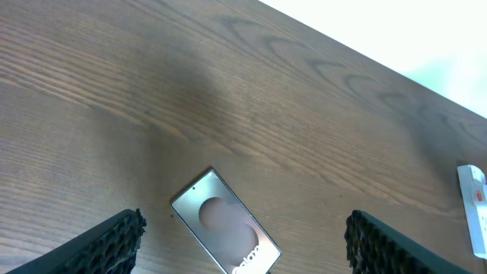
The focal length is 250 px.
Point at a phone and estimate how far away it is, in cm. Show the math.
Location: (225, 228)
Edge pixels: (204, 248), (248, 211)
Span in the image = √((248 - 204)² + (248 - 211)²) = 57 px
Real span ≈ 7.8 cm
Distance from the camera = focal length · real span / span in the image = 250 · 7.8 / 57 = 34.2 cm
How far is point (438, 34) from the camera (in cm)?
53.2
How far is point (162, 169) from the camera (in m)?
0.344
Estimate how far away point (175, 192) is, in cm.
34.0
